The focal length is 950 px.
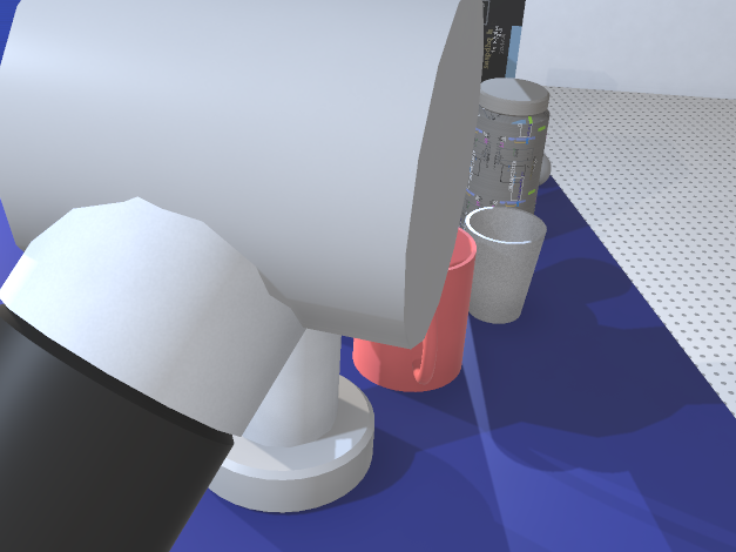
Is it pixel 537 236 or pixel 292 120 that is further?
pixel 537 236

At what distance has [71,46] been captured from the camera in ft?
0.720

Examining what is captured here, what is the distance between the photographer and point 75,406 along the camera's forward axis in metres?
0.213

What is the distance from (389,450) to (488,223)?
0.245 metres

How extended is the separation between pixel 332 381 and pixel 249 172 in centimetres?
40.1

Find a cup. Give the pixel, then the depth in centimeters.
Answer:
[502, 261], 76.8 centimeters

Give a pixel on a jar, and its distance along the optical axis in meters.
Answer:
(507, 146), 0.863 meters

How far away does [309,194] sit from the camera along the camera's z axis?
209mm

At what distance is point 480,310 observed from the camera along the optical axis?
2.642 ft

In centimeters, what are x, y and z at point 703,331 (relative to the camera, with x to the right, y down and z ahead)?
(83.3, 13.8, 235.1)

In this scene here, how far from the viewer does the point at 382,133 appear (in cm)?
20.3

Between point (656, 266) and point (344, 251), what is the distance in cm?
254.9

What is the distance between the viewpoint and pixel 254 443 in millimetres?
606

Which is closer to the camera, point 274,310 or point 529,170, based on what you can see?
point 274,310

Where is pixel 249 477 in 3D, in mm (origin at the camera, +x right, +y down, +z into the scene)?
(-73, 124, 586)

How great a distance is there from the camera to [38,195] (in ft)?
0.745

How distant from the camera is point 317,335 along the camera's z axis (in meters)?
0.569

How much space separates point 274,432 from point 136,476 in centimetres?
38.4

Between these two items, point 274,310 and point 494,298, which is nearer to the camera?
point 274,310
